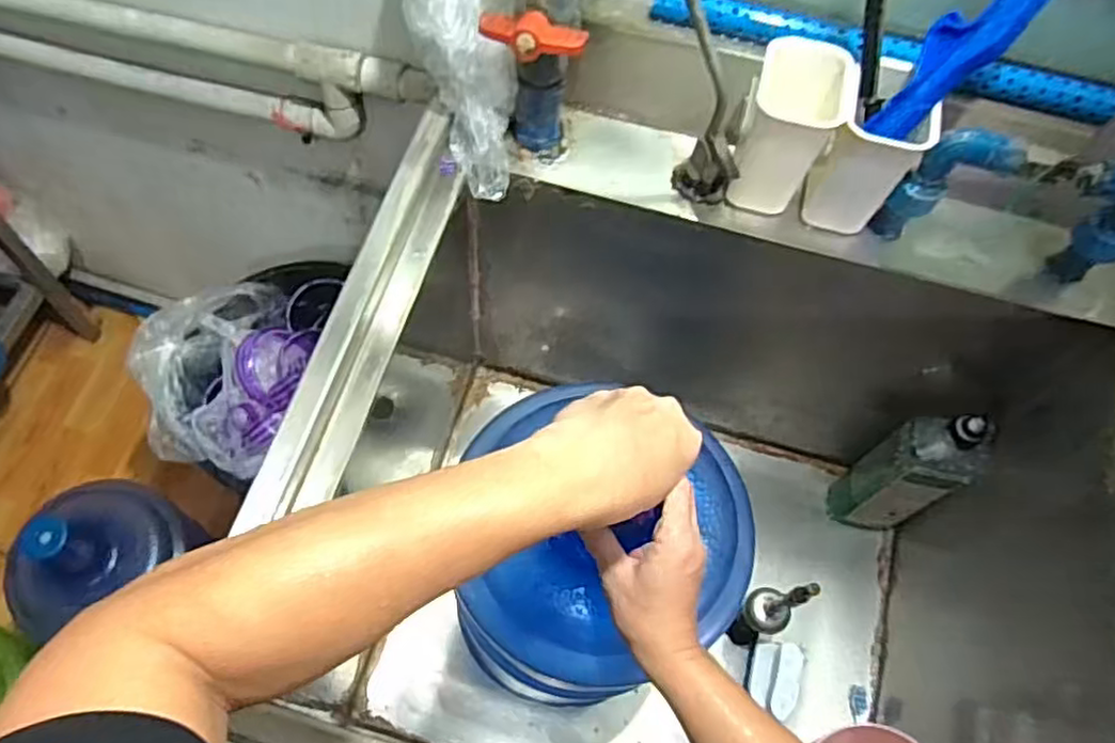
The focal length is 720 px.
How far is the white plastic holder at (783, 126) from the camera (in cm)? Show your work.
Edges: (819, 41), (771, 216)
Actual size ~ 15.6 cm
Size in pixels = sqrt((819 - 771)**2 + (216 - 41)**2) = 181 px
Distance = focal length * actual size / size in pixels = 720 * 15.6 / 181 = 62.1 cm
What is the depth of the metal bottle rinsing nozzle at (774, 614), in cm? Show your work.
Edges: (746, 647), (813, 582)
Actual size ~ 10.7 cm
Size in pixels = sqrt((813 - 746)**2 + (647 - 582)**2) = 93 px
Distance = focal length * actual size / size in pixels = 720 * 10.7 / 93 = 82.8 cm
